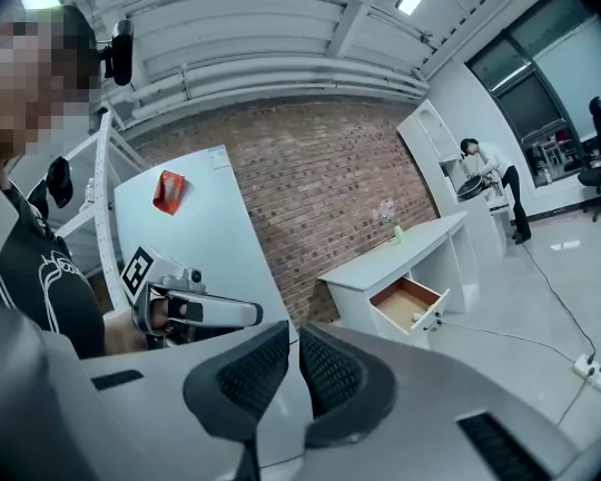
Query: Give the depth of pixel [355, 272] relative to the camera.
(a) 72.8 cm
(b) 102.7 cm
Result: b
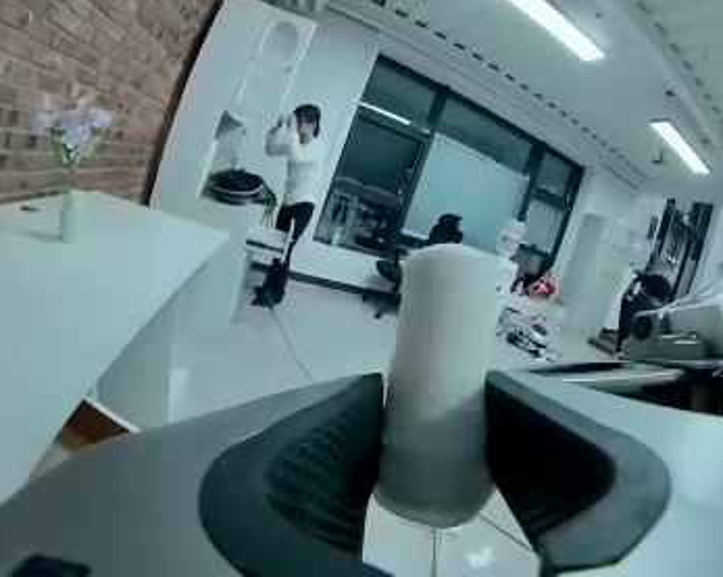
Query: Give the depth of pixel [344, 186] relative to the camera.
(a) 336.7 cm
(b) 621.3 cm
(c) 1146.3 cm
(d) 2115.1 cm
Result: a
